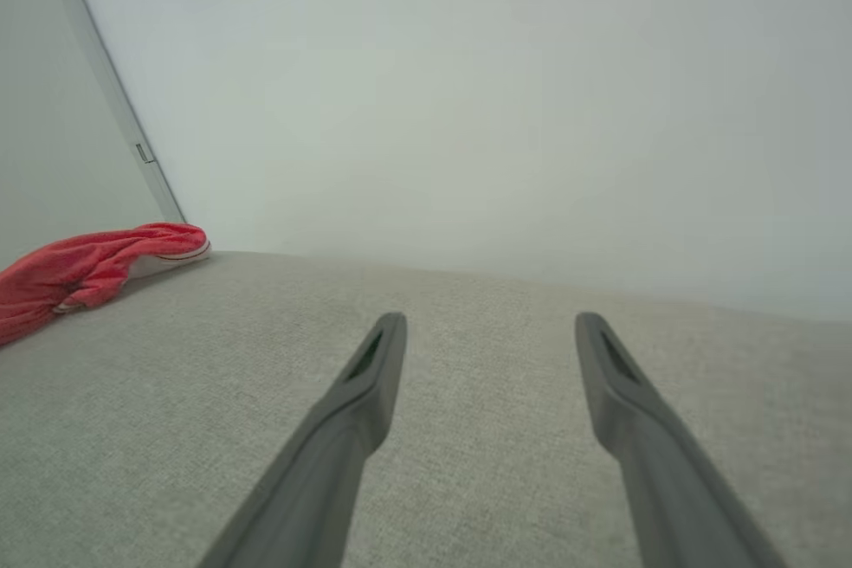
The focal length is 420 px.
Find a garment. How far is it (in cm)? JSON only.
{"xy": [68, 276], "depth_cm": 38.2}
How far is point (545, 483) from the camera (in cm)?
17.4
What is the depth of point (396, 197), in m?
0.575
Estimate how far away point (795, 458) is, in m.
0.171
